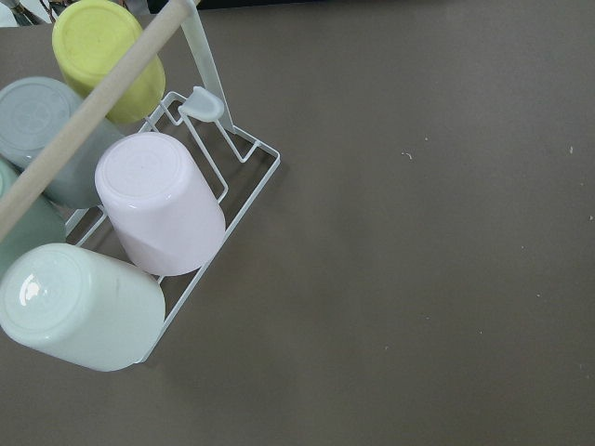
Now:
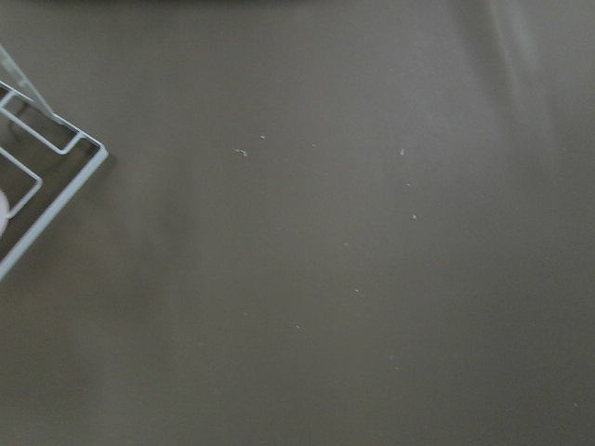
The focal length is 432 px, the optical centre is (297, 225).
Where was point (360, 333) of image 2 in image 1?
[544, 338]
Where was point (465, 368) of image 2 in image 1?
out of view
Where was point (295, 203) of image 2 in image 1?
[465, 206]
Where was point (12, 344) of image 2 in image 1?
[210, 344]
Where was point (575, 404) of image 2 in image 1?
out of view
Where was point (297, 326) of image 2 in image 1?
[479, 330]
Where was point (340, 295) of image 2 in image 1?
[520, 299]
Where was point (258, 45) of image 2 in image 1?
[415, 48]
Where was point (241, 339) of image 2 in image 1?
[424, 343]
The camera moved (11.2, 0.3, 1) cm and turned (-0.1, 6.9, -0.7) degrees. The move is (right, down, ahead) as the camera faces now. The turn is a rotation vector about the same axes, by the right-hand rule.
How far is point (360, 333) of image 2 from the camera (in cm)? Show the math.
In image 1: (544, 338)
Lens distortion: small
Corrected for the turn = (544, 338) rotated by (0.1, -6.9, 0.7) degrees = (478, 333)
Parallax in x = 478 − 360 = 118 px
Pixels from centre = 478 − 297 = 181 px
Depth = (focal length × move right − pixels from centre × move ahead) ÷ parallax = (432 × 11.2 − 181 × 1) ÷ 118 = (4838.4 − 181) ÷ 118 = 4657.4 ÷ 118 = 39.5 cm
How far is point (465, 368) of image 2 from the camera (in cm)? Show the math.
In image 1: out of view, so can't triangulate
Depth by eye ≈ 40.0 cm
